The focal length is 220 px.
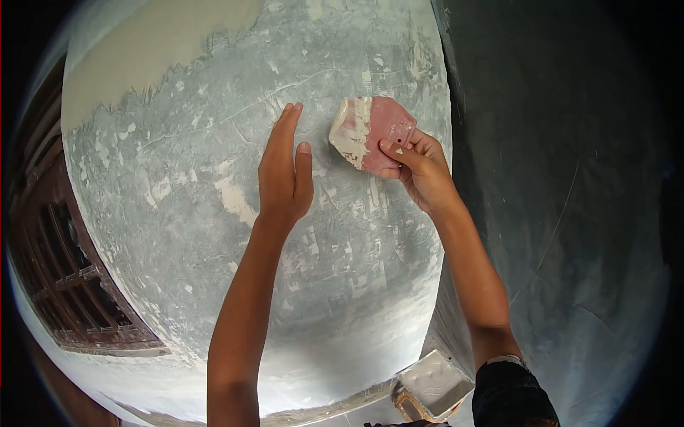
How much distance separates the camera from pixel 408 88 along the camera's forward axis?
0.372 m

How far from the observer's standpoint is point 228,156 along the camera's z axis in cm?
32.0

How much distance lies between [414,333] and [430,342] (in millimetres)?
1045

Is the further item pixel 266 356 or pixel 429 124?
pixel 266 356

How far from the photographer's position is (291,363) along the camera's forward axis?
590mm

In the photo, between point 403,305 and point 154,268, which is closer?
point 154,268

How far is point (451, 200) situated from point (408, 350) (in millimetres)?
860

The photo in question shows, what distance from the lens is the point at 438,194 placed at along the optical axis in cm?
24.7

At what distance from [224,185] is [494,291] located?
1.535 ft

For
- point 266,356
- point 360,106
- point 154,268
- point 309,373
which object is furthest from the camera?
point 309,373

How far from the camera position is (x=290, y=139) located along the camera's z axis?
0.240 m

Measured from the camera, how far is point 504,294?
0.858 ft

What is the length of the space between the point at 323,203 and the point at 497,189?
39.7 centimetres

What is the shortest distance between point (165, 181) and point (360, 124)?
0.337m

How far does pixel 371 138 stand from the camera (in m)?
0.264

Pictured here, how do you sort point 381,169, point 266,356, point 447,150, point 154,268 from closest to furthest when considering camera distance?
point 381,169 → point 154,268 → point 447,150 → point 266,356

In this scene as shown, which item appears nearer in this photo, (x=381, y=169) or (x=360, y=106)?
(x=360, y=106)

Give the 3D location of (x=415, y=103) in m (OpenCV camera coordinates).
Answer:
(0.155, -0.240, 0.392)

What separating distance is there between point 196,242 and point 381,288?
18.26 inches

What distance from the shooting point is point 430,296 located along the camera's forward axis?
677 mm

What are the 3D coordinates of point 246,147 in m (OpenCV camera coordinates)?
(-0.157, -0.119, 0.325)

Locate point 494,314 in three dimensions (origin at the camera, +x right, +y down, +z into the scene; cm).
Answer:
(23.6, 14.8, 25.2)

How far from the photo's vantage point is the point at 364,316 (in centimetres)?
59.1
